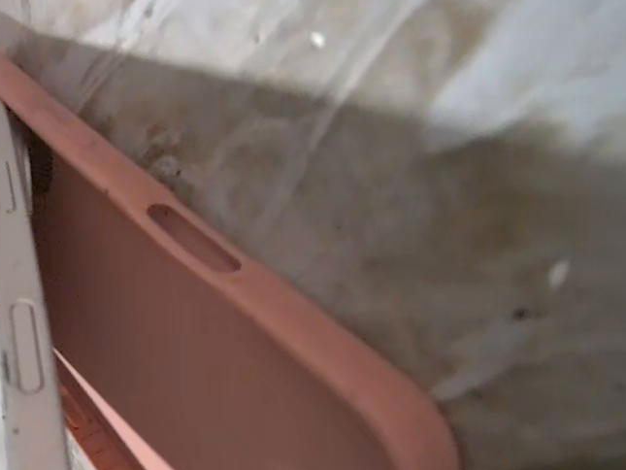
| depth at pixel (x=623, y=386) | 81 mm. |
| pixel (x=428, y=382) ↔ pixel (x=623, y=386) distance | 22 mm. |
| distance from camera to pixel (x=428, y=382) | 96 mm. |
| depth reading for pixel (x=591, y=313) | 82 mm. |
| pixel (x=205, y=128) depth estimate | 115 mm. |
